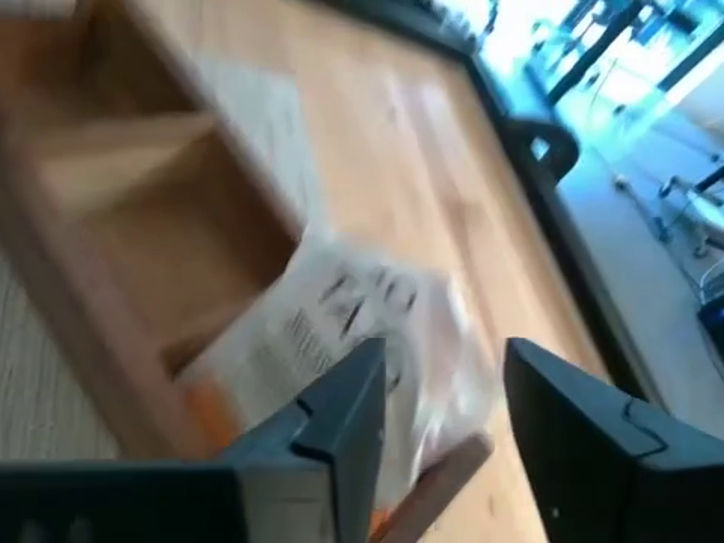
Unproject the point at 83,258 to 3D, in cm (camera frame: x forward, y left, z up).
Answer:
(14.9, 8.0, 0.4)

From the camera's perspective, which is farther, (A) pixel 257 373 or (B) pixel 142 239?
(B) pixel 142 239

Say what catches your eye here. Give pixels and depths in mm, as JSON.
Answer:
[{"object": "white sachet", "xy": [325, 323], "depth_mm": 144}]

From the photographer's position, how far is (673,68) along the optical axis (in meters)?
4.124

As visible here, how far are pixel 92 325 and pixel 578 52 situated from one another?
14.385ft

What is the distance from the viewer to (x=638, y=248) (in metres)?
2.603

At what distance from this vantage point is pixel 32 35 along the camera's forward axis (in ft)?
0.706

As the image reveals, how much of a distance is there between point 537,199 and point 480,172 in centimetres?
5.2

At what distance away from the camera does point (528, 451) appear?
0.287 feet

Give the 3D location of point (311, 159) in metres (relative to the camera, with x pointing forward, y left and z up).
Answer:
(0.292, 0.029, 0.066)

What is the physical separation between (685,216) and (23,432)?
3.783 meters

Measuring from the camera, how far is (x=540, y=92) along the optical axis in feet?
10.629

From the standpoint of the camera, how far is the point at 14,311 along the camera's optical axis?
172 millimetres

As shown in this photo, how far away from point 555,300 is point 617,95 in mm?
4343

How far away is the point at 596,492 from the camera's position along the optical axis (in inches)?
2.50

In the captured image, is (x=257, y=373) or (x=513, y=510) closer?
(x=257, y=373)

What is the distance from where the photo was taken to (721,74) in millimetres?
3996

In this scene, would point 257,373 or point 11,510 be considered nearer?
point 11,510
